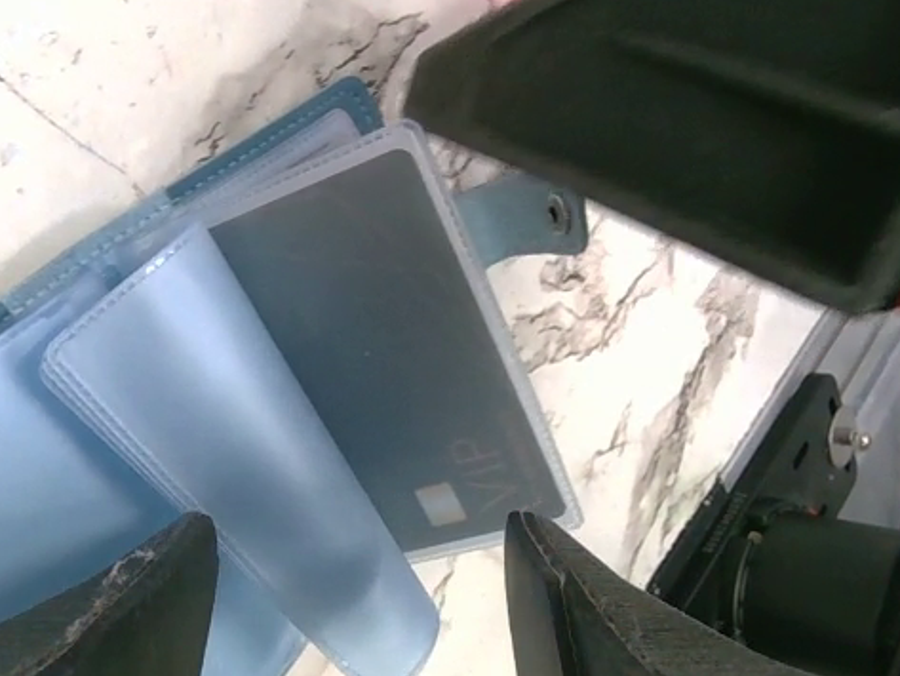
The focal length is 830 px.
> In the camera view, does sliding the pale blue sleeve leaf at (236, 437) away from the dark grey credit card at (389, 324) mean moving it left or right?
left
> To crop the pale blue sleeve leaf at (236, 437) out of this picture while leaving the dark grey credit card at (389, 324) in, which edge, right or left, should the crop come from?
left
